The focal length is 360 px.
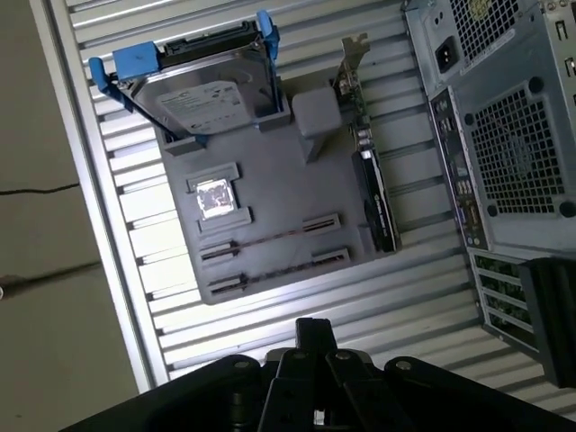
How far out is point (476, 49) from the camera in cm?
28.9

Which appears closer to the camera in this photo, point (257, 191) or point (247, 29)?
point (247, 29)

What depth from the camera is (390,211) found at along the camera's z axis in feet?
0.982

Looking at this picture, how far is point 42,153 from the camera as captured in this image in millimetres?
1177

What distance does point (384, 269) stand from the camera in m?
0.377

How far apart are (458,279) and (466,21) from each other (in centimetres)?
24.6

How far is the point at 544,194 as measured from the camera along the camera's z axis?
239mm

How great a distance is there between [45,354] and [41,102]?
2.796ft

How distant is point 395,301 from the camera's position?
378 mm

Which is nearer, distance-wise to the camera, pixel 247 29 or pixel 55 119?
pixel 247 29

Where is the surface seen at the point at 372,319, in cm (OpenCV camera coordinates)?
(8.9, 10.7, 37.9)

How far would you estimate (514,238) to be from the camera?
0.283 metres

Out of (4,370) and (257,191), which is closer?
(257,191)

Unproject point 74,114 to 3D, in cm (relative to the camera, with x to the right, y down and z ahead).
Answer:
(-22.8, -11.2, 37.5)

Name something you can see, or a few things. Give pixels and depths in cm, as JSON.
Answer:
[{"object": "grey holder", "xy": [271, 172], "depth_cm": 36.8}, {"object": "ram", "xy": [271, 236], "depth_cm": 37.0}]

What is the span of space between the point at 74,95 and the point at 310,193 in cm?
27.7

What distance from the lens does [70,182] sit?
3.866 feet

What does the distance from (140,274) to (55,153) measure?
1.049m
